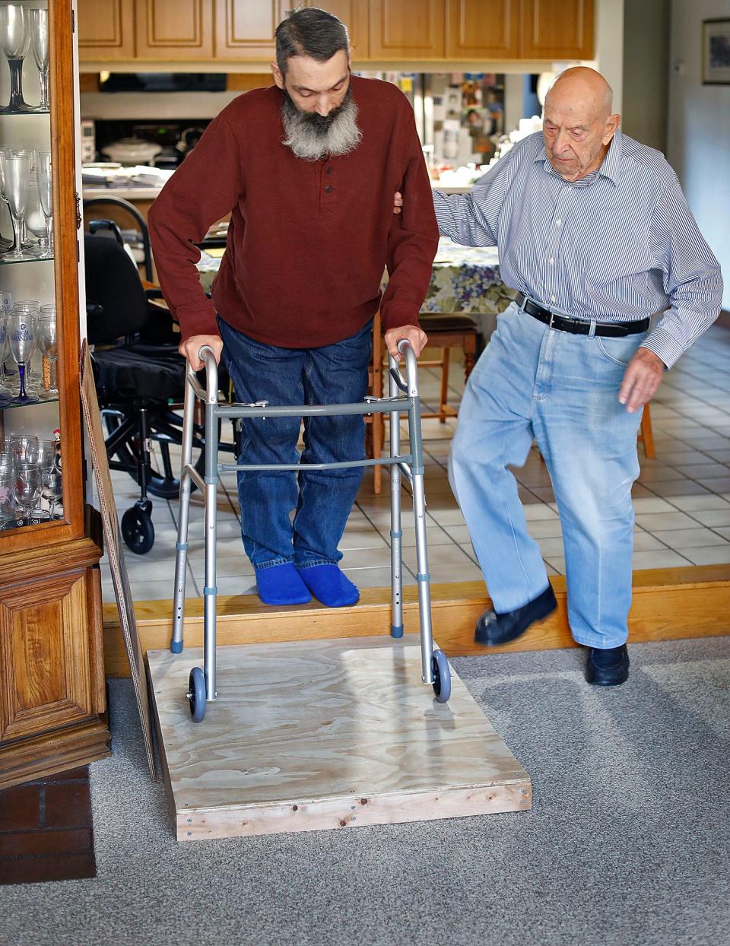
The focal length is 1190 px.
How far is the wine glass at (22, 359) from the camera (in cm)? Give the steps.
Edge pixels: (20, 310), (23, 401)
Actual size ~ 20.1 cm
Apparent size = sqrt((23 - 20)**2 + (401 - 310)**2) = 91 px
Depth = focal length * actual size / apparent size = 1190 * 20.1 / 91 = 262.8 cm
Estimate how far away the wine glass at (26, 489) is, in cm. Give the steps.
Edge pixels: (28, 462), (28, 524)
Actual size ~ 13.9 cm
Apparent size = 524 - 462 = 62 px
Depth = focal length * actual size / apparent size = 1190 * 13.9 / 62 = 266.8 cm
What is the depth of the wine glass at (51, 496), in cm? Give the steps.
Edge pixels: (51, 468), (51, 519)
Actual size ~ 11.5 cm
Apparent size = 519 - 468 = 51 px
Depth = focal length * actual size / apparent size = 1190 * 11.5 / 51 = 268.3 cm
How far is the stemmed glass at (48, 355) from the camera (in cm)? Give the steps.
Edge pixels: (45, 305), (49, 395)
Actual size ~ 19.6 cm
Apparent size = sqrt((49 - 45)**2 + (395 - 305)**2) = 90 px
Depth = focal length * actual size / apparent size = 1190 * 19.6 / 90 = 259.2 cm
